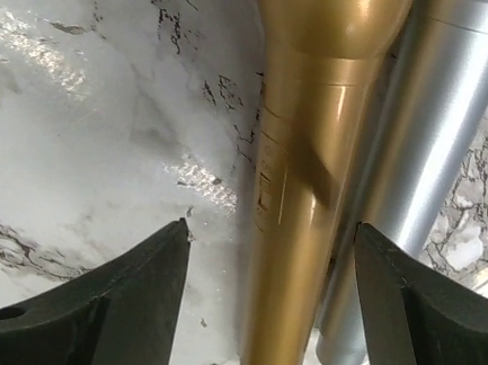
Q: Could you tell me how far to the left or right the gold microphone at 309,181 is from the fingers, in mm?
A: Right by 12 millimeters
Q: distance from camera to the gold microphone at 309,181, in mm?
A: 143 millimeters
